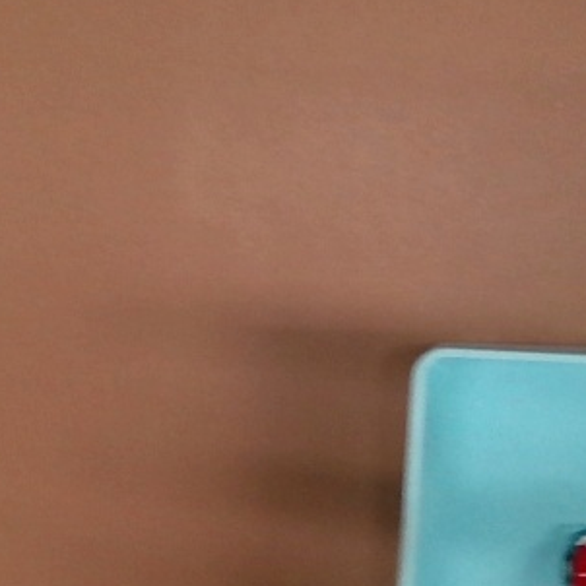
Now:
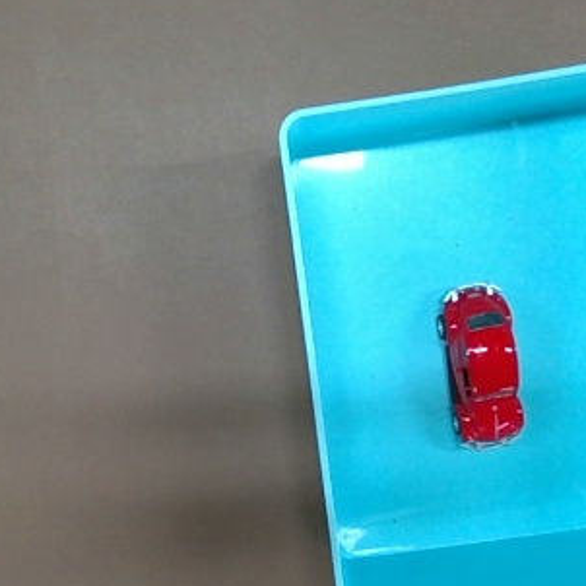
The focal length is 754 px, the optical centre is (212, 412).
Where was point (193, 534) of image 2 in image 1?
out of view
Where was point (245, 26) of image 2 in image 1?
[409, 199]
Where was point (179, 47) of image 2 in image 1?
[330, 210]
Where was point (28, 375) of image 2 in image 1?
[111, 511]
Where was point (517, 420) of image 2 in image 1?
out of view
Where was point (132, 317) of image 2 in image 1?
[227, 479]
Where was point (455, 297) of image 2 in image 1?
out of view
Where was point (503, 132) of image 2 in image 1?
out of view
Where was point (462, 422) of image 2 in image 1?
out of view
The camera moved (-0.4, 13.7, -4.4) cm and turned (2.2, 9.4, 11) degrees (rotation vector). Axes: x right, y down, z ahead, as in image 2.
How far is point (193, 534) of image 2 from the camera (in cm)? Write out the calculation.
Match in image 1: out of view, so can't triangulate
Estimated depth ≈ 57.0 cm
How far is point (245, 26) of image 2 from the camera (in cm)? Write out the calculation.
Match in image 1: (409, 199)
Lens distortion: small
Without the rotation = (409, 199) rotated by (-2.2, -9.4, -11) degrees = (241, 214)
Shift in y = 214 - 26 = 188 px
Pixels from centre = 214 - 412 = -198 px
Depth = (focal length · move down - pixels from centre · move ahead) / shift = (754 · 13.7 - (-198) · (-4.4)) / 188 = (10329.8 - 871.2) / 188 = 9458.6 / 188 = 50.3 cm
